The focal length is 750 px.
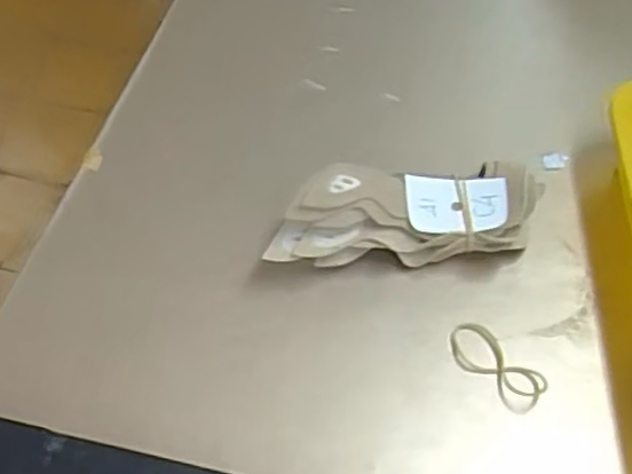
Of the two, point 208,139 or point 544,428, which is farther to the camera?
point 208,139

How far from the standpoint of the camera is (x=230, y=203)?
442 millimetres

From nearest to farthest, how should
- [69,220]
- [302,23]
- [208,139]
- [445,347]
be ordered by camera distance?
[445,347] → [69,220] → [208,139] → [302,23]

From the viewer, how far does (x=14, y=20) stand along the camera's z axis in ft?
5.342

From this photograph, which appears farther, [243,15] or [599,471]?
[243,15]

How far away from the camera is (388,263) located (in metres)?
0.398

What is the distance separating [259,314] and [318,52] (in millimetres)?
212

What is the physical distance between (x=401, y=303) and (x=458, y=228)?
5.0 cm

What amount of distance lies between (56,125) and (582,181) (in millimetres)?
1263

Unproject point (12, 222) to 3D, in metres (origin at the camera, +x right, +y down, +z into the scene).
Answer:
(-0.529, -0.025, 1.318)

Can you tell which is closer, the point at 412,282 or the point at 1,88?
the point at 412,282

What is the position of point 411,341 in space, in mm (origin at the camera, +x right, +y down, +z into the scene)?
(47, 52, 372)

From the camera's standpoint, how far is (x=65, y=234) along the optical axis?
1.373 feet

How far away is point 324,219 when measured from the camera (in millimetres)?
377

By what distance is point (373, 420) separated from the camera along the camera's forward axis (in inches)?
13.51

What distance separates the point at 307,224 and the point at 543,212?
0.461 feet

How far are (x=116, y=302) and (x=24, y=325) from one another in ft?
0.147

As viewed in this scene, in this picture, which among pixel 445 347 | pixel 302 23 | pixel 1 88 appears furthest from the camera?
pixel 1 88

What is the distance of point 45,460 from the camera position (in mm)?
305

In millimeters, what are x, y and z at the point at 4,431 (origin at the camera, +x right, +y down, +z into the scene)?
(-129, 80, 312)

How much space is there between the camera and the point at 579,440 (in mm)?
339

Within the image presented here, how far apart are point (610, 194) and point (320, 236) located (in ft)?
0.607

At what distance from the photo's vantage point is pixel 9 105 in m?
1.500
